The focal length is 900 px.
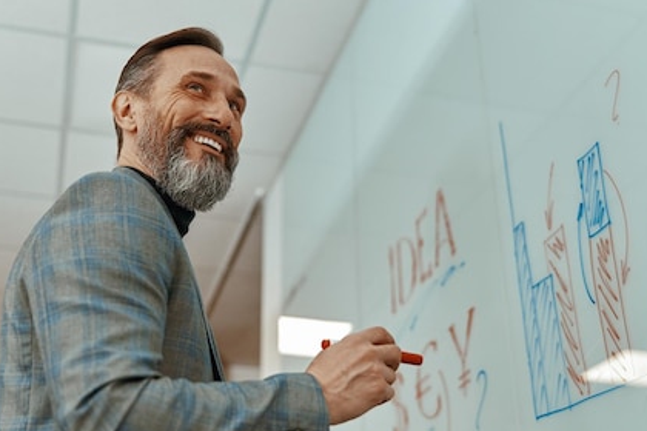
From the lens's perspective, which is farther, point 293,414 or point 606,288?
point 606,288

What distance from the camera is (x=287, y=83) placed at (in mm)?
3044

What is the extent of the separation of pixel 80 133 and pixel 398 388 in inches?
70.0

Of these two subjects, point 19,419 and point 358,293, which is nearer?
point 19,419

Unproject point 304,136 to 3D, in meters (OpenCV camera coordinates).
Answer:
(-0.07, -0.29, 3.26)

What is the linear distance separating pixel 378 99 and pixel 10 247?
92.9 inches

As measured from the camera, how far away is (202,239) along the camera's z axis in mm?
4073

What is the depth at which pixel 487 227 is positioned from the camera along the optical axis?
1627 mm

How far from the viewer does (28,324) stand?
942 millimetres

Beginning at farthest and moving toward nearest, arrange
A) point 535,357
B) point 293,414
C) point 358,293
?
point 358,293, point 535,357, point 293,414

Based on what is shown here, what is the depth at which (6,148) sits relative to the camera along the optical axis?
333 centimetres

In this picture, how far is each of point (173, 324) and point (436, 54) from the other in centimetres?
120

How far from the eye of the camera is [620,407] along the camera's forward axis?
1169 mm

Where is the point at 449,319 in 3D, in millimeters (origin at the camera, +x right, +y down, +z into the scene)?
(245, 203, 1753)

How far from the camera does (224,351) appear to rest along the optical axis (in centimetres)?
549

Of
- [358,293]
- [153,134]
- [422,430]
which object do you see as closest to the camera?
[153,134]

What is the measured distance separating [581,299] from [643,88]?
1.02 feet

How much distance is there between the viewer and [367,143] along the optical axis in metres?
2.44

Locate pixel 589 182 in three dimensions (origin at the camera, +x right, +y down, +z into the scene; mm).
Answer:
(384, -48, 1302)

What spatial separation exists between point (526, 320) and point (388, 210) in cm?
78

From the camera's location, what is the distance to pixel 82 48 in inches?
111

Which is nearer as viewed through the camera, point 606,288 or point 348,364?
point 348,364

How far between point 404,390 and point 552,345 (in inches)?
25.6
